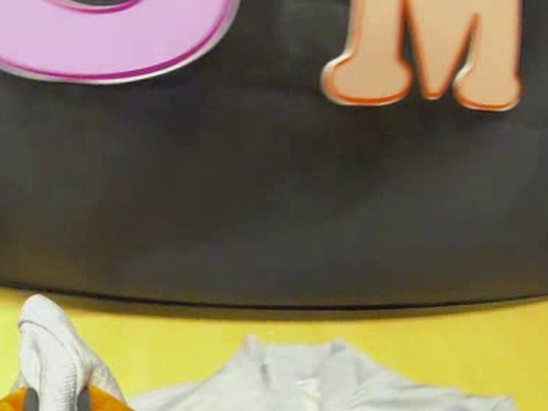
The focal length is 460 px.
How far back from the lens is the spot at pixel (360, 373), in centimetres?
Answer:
47.3 centimetres
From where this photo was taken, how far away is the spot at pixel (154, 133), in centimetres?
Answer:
42.5 centimetres
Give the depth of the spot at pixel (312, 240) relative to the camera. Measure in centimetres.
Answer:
53.8 centimetres
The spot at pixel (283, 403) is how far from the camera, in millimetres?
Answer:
438 millimetres
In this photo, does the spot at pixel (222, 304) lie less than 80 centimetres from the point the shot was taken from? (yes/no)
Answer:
yes
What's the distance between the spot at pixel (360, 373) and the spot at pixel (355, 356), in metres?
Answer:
0.027 metres
